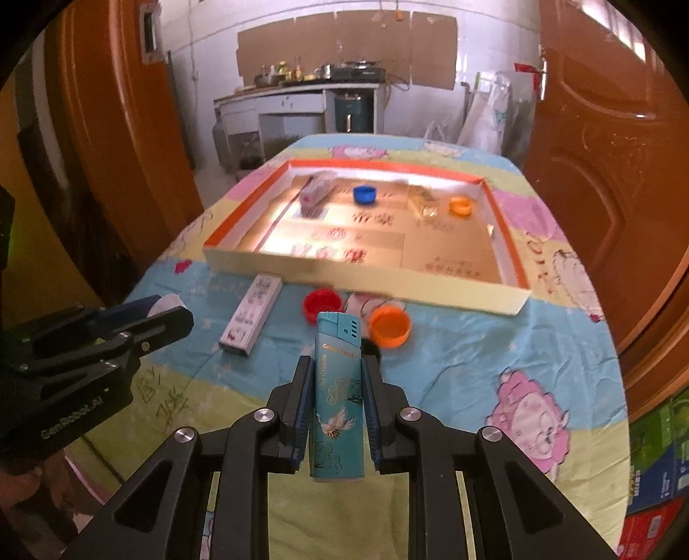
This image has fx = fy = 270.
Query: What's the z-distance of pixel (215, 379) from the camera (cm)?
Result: around 17.6 centimetres
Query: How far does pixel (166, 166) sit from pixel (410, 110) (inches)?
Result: around 76.4 inches
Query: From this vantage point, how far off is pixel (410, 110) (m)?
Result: around 1.584 metres
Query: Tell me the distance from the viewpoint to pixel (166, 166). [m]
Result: around 0.261 metres
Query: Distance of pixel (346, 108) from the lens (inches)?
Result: around 56.7 inches
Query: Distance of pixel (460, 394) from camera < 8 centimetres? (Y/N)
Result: N
